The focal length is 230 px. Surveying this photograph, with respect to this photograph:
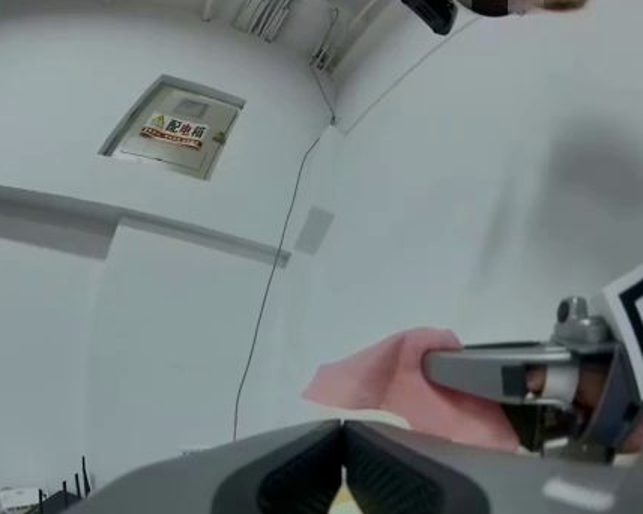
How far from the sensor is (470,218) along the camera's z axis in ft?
1.30

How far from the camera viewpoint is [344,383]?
16.9 centimetres

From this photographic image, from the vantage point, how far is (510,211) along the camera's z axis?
0.33 m

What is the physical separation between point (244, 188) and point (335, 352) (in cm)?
71.1

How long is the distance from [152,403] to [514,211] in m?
1.07

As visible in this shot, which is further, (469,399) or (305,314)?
(305,314)

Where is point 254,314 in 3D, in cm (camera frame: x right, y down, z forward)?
(-25.2, 21.0, 81.3)

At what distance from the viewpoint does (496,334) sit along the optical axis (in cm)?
28.3

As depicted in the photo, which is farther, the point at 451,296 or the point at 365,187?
the point at 365,187

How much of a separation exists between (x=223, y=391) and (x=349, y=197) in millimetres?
834

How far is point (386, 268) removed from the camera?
56.2 centimetres

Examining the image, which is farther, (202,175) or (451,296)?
(202,175)

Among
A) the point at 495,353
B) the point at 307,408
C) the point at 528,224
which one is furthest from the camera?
the point at 307,408

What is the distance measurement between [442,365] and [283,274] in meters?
0.81

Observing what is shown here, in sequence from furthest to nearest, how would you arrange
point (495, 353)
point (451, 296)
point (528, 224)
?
1. point (451, 296)
2. point (528, 224)
3. point (495, 353)

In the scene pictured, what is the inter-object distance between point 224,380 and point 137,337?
32.9 centimetres

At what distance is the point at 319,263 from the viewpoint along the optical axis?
892 mm

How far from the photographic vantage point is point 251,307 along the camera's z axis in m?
0.82

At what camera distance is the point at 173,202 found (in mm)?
747

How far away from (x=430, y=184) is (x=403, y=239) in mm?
152

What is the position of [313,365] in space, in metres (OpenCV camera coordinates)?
(-0.032, 0.366, 0.707)

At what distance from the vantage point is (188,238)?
2.559 feet

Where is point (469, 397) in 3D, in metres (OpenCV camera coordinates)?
(0.110, 0.099, 0.126)
